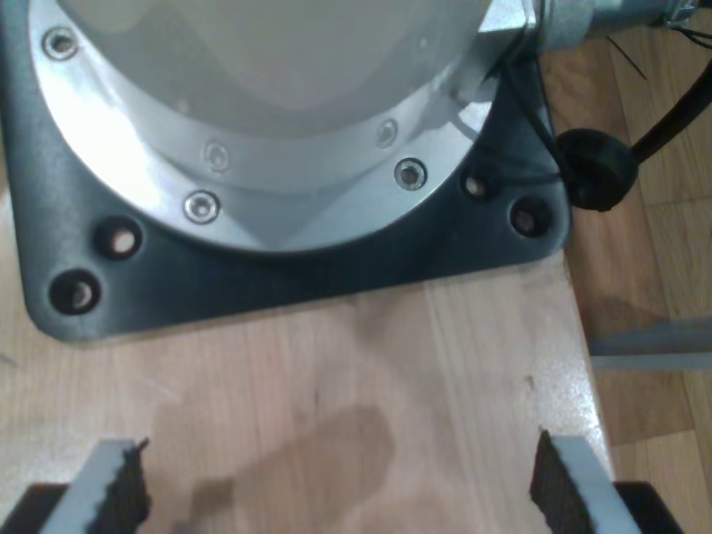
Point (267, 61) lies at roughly 8.0 cm from the camera.
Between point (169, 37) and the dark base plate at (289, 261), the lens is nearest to point (169, 37).
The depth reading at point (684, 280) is 100.4 cm.
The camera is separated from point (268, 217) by 15.2 cm.
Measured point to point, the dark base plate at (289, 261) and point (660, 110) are 103.4 cm apart.
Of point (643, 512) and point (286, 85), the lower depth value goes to point (286, 85).
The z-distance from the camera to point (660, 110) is 105.0 cm.
